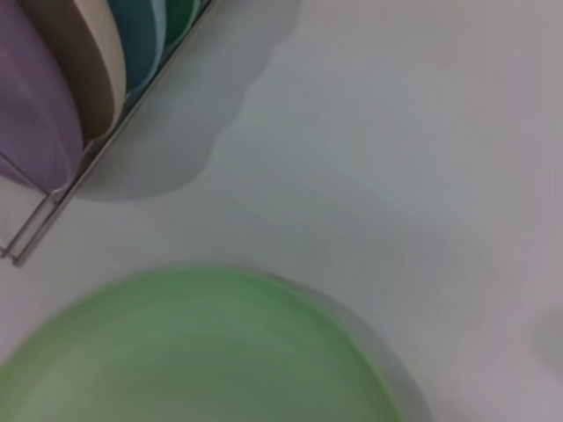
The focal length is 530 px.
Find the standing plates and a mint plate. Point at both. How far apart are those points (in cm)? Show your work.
Standing plates: pixel (79, 69), depth ≈ 22.9 cm
Mint plate: pixel (193, 352), depth ≈ 24.2 cm
Difference in the image plane ≈ 13.3 cm
Depth difference = 24.2 - 22.9 = 1.3 cm
Distance = sqrt(difference in the image plane^2 + depth difference^2) = sqrt(13.3^2 + 1.3^2) = 13.4 cm
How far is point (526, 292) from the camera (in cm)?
23.6
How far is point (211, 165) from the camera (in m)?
0.295
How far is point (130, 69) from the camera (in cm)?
27.4
